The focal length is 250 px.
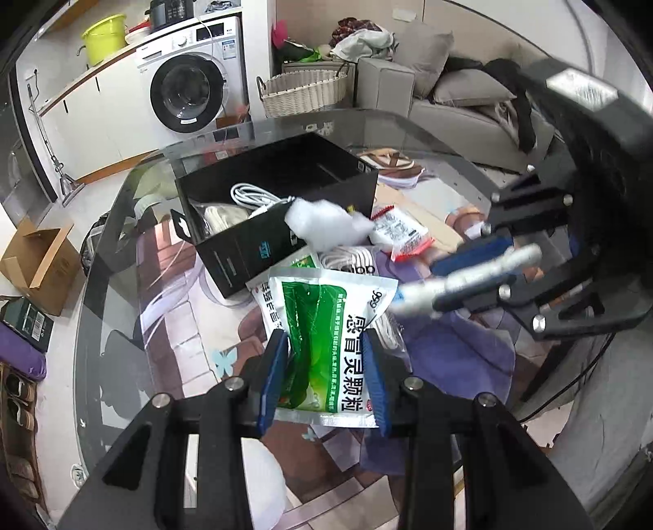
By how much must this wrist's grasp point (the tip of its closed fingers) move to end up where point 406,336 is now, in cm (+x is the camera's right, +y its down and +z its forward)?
(6.7, 1.9, 6.5)

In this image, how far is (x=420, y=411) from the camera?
61 mm

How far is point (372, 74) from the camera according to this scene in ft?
3.045

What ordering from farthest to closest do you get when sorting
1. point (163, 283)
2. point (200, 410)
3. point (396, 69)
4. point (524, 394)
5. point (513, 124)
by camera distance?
point (513, 124), point (396, 69), point (163, 283), point (524, 394), point (200, 410)

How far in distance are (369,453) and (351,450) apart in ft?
0.044

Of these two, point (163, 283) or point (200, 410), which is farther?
point (163, 283)

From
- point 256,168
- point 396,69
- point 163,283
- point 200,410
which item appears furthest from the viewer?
point 396,69

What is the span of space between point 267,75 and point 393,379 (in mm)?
1436

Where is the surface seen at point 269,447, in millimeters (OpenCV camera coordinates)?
(-39, 124, 142)

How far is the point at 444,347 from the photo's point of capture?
0.189 meters

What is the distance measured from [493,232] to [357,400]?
129mm

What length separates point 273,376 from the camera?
0.083 m

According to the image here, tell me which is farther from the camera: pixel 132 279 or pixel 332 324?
pixel 132 279

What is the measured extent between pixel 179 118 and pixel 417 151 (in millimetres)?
1279

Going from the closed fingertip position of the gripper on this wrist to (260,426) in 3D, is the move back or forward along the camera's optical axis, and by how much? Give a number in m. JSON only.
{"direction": "back", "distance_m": 0.068}

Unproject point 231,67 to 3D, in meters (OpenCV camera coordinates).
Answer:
(-0.480, -1.040, 0.893)

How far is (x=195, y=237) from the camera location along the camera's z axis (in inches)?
6.47

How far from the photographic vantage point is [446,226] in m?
0.279

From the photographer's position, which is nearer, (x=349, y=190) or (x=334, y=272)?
(x=334, y=272)

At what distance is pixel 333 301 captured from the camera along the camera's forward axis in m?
0.124

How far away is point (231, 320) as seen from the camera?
203 mm

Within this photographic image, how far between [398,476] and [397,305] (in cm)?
12.8

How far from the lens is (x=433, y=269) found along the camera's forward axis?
158 mm

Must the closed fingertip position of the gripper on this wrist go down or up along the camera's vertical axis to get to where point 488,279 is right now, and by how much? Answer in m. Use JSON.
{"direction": "up", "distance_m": 0.031}

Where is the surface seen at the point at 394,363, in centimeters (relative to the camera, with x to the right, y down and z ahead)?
(2.6, 3.5, 9.0)

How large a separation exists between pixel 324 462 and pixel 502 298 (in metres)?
0.154

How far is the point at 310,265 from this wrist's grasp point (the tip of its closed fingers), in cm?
8.5
